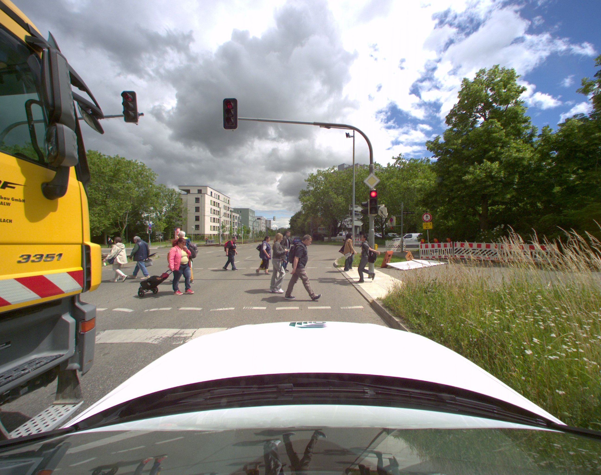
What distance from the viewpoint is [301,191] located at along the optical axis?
45459 mm

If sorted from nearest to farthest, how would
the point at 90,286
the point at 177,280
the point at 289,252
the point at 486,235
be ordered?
the point at 90,286 → the point at 289,252 → the point at 177,280 → the point at 486,235

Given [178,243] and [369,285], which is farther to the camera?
[369,285]

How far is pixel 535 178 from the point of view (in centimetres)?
1197

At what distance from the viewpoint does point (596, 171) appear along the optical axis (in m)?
10.3

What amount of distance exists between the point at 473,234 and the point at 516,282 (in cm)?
1475

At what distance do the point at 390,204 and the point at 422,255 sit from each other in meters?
22.7

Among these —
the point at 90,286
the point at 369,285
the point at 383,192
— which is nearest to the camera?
the point at 90,286

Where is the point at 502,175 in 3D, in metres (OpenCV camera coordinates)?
(10.48, -3.19, 11.93)

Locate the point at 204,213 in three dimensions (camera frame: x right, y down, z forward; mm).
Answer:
(-31968, -7032, 71425)

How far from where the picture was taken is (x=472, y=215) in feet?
65.3

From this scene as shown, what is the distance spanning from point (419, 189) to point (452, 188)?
420cm

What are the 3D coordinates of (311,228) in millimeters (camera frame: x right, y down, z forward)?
(1724, -1862, 57893)

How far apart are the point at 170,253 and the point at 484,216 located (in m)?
18.3

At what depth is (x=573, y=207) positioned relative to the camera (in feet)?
37.1

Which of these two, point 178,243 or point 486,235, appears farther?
point 486,235

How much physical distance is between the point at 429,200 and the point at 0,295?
58.9 feet

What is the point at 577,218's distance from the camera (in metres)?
12.5

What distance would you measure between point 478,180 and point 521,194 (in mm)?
2819

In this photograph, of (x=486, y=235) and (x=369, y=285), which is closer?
(x=369, y=285)

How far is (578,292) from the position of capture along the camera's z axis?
319 cm

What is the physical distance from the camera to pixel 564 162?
10988 mm

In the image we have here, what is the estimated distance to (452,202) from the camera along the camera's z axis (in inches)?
723
